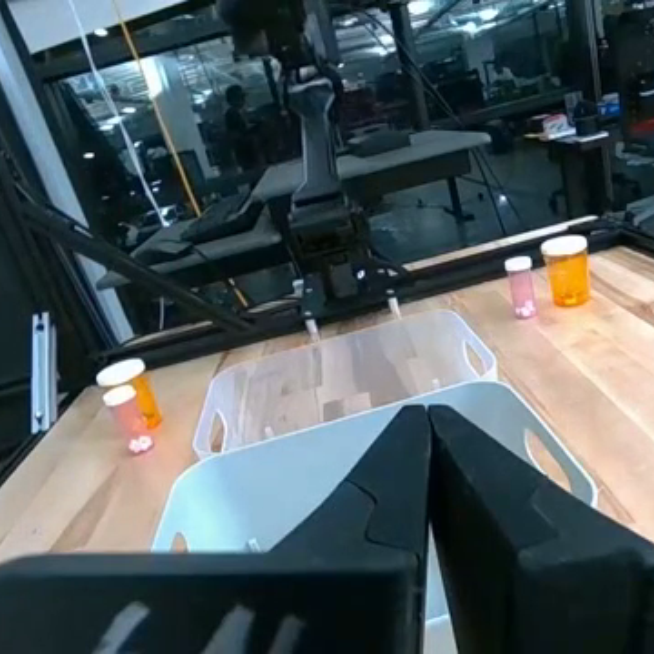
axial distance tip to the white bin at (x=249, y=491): 18.8 centimetres
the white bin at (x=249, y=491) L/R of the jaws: Left
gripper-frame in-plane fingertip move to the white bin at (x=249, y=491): Left by 8.5 centimetres / down by 15.4 centimetres
